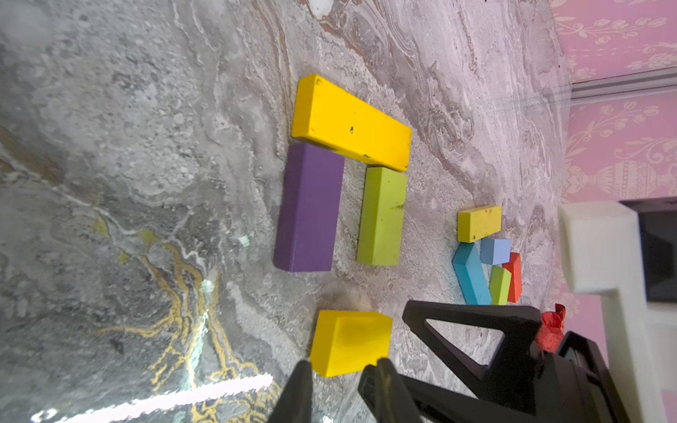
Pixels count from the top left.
Prompt: Need to know if point (483, 256) is further from the camera than point (363, 211). Format: JSON
Response: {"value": true}

Prompt: Guess how far point (614, 335) is from the lens. Use centimetres. Format: JSON
Response: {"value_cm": 11.2}

Prompt: Is point (429, 78) in excess of 20 cm from the lens? Format: JSON
Response: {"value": true}

